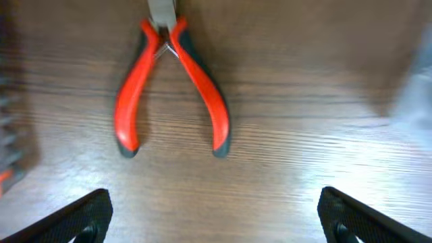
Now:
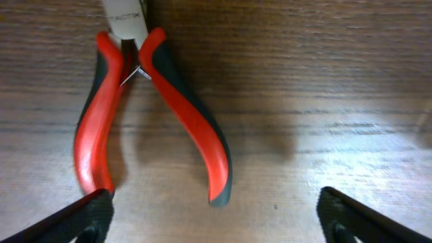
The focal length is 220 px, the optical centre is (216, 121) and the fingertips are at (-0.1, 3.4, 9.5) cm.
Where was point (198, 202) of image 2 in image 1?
[205, 158]
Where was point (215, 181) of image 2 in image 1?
[218, 136]
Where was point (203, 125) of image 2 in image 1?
[213, 92]
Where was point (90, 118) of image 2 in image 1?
[128, 84]
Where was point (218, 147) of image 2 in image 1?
[223, 110]
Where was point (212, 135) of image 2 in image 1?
[219, 100]
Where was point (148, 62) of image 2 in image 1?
[177, 43]
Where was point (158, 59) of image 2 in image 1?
[184, 40]
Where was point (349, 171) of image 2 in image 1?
[322, 135]
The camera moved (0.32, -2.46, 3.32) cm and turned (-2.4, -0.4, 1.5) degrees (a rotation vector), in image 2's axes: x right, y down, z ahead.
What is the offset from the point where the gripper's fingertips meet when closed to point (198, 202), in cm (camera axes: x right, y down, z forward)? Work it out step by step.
Match in image 1: (205, 158)
Lens distortion: small
Corrected for the turn = (205, 158) rotated by (2.4, 0.4, -1.5) degrees = (207, 149)
Disparity in y = 149 - 202 = -53 px
Pixels from centre = 149 - 121 = 28 px
Depth = (focal length * move down - pixels from centre * move ahead) / disparity = (220 * (-2.46) - 28 * 3.32) / (-53) = (-541.2 - 92.96) / (-53) = -634.16 / (-53) = 12.0 cm
Right of the camera = (x - centre x) * depth / focal length = (198 - 216) * 12.0 / 220 = -1.0 cm
Down from the camera = (y - centre y) * depth / focal length = (202 - 121) * 12.0 / 220 = 4.4 cm
From the fingertips = (right, down, depth) - fingertips = (-1.0, 4.4, 12.0) - (-0.1, 3.4, 9.5) = (-0.9, 1.0, 2.5) cm
Would the fingertips close on that exact spot? no
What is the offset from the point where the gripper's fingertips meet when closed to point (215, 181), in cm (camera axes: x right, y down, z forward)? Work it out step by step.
Match in image 1: (218, 136)
Lens distortion: small
Corrected for the turn = (218, 136) rotated by (2.4, 0.4, -1.5) degrees = (220, 127)
Disparity in y = 127 - 181 = -54 px
Pixels from centre = 127 - 121 = 6 px
Depth = (focal length * move down - pixels from centre * move ahead) / disparity = (220 * (-2.46) - 6 * 3.32) / (-54) = (-541.2 - 19.92) / (-54) = -561.12 / (-54) = 10.4 cm
Right of the camera = (x - centre x) * depth / focal length = (215 - 216) * 10.4 / 220 = 0.0 cm
Down from the camera = (y - centre y) * depth / focal length = (181 - 121) * 10.4 / 220 = 2.8 cm
From the fingertips = (right, down, depth) - fingertips = (0.0, 2.8, 10.4) - (-0.1, 3.4, 9.5) = (0.1, -0.6, 0.9) cm
Would the fingertips close on that exact spot? maybe
